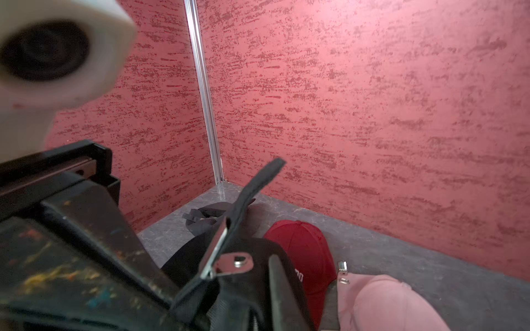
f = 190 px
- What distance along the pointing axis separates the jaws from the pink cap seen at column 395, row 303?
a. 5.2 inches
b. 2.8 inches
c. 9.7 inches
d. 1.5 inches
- a
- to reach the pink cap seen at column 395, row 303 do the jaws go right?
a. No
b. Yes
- b
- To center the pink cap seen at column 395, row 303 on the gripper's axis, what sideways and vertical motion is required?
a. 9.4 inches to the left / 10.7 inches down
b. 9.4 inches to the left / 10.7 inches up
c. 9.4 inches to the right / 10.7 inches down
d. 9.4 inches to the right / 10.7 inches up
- c
